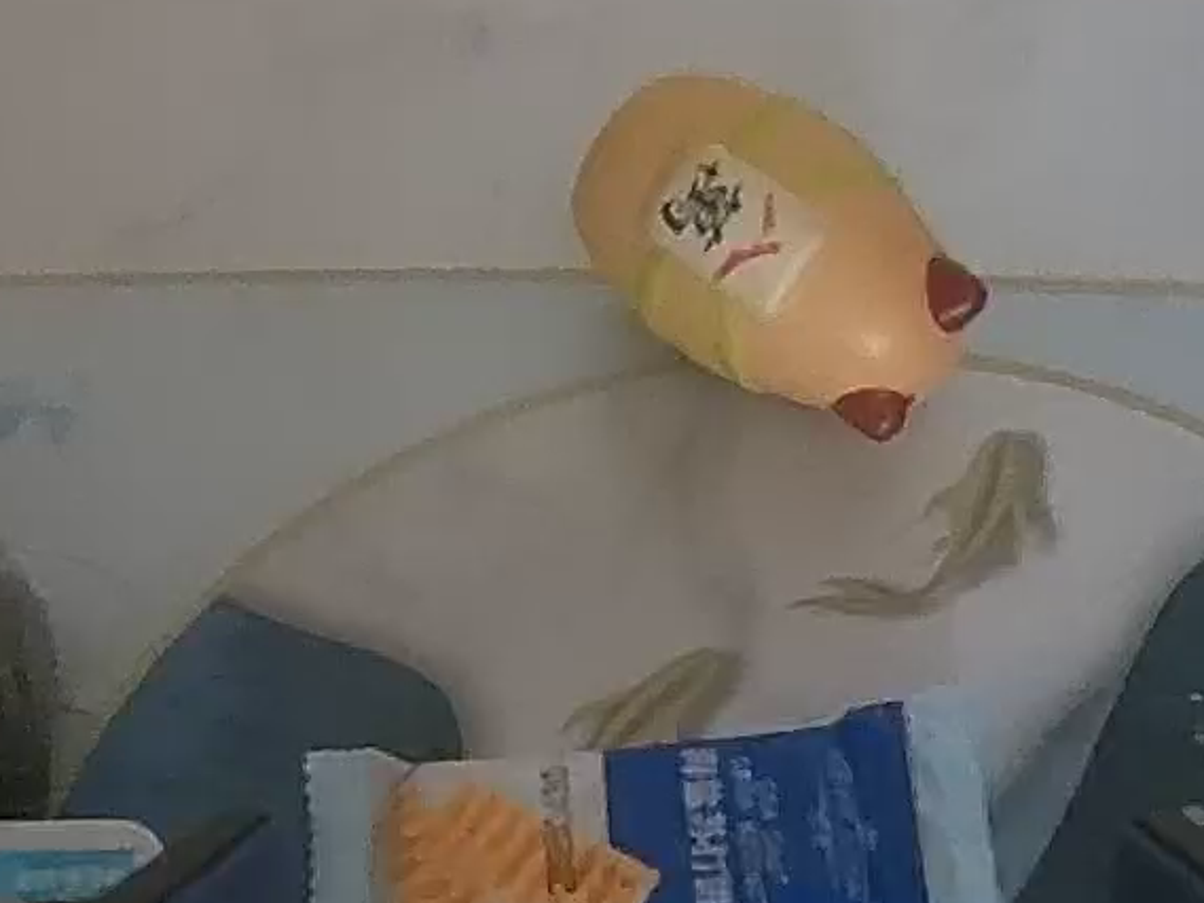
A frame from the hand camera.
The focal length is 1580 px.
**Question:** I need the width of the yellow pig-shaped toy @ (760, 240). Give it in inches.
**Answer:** 1.8 inches

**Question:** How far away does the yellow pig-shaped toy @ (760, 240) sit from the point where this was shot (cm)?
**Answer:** 25.2 centimetres

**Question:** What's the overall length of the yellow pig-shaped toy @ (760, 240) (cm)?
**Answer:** 7.5 centimetres

